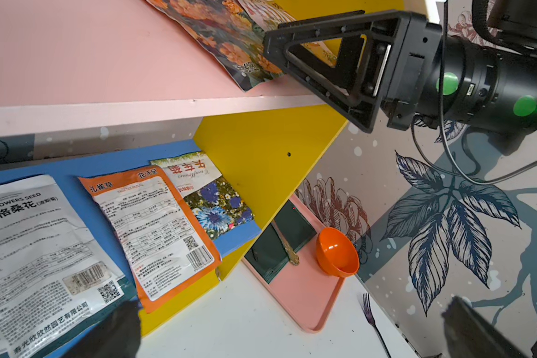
### Seen from the camera, does reaching the white packet at pixel <20, 258> from its right put the hand between the orange-edged packet at pixel <168, 246> and the white packet at pixel <20, 258>?
(A) yes
(B) no
A

### If the image were flipped only top to bottom, which side of the orange-edged packet at pixel <168, 246> would the white packet at pixel <20, 258> be on, left or right?
(A) right
(B) left
B

